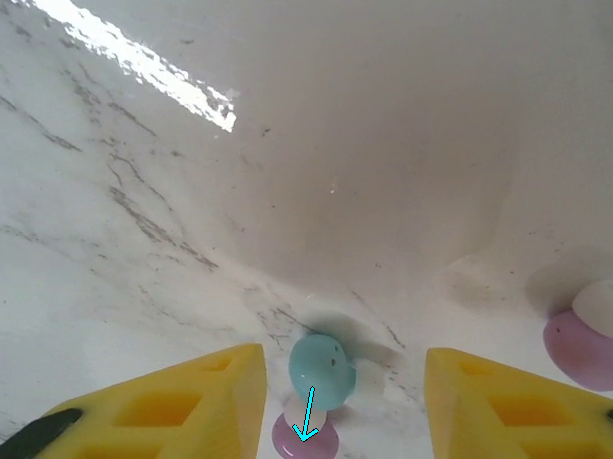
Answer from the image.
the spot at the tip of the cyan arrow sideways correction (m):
left 0.012
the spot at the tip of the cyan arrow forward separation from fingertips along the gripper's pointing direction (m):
0.014
